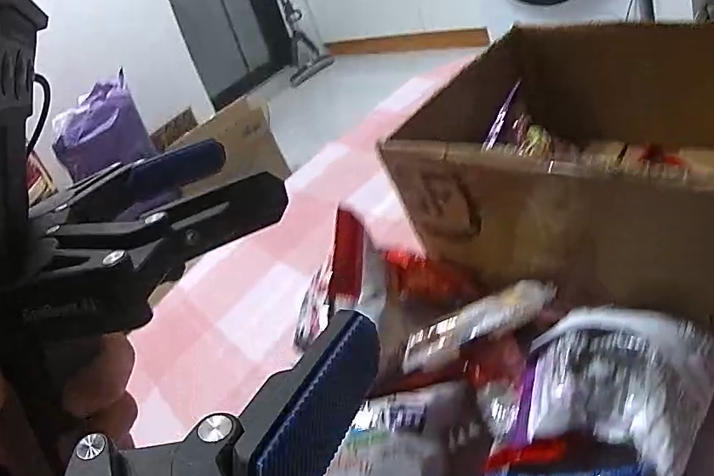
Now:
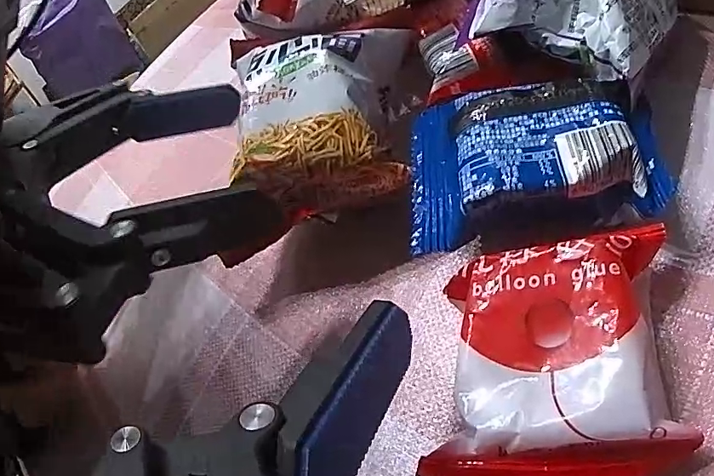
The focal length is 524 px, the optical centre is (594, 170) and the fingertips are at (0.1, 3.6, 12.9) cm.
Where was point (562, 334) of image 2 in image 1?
out of view
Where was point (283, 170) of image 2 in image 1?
out of view
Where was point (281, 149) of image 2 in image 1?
out of view
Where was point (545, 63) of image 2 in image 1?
[596, 443]
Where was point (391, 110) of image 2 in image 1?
[452, 438]
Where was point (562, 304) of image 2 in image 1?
out of view
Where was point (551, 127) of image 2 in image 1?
out of view
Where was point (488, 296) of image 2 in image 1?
out of view
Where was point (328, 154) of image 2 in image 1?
out of view
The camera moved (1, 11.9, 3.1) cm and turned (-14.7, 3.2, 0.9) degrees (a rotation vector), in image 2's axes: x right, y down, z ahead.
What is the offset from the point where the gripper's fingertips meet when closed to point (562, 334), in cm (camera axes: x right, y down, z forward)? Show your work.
In image 1: out of view, so can't triangulate
Estimated depth ≈ 14.4 cm
Right of the camera ≈ -0.9 cm
Down from the camera ≈ 4.7 cm
Offset = (right, down, depth) - fingertips = (-0.9, 4.7, 14.4) - (0.1, 3.6, 12.9) = (-1.0, 1.1, 1.5) cm
Between the fingers? maybe
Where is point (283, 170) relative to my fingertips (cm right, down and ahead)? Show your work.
In image 1: out of view, so can't triangulate
Estimated depth ≈ 17.8 cm
Right of the camera ≈ -12.1 cm
Down from the camera ≈ 0.0 cm
Offset = (right, down, depth) - fingertips = (-12.1, 0.0, 17.8) - (0.1, 3.6, 12.9) = (-12.2, -3.6, 4.9) cm
Between the fingers? no
